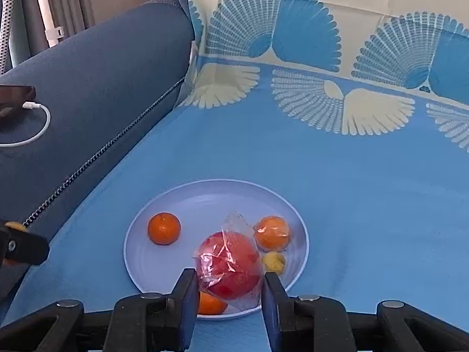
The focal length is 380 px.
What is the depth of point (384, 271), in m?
0.389
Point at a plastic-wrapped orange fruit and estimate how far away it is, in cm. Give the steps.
Location: (272, 232)
Opposite edges: (272, 215), (272, 250)
Span in pixels = 250 - 215 = 35 px
True span ~ 3.8 cm
Distance from the camera = focal length * true span / span in pixels = 380 * 3.8 / 35 = 41.3 cm
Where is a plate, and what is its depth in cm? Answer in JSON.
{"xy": [202, 206], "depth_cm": 47.3}
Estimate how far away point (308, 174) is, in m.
0.527
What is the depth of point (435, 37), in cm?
58.2
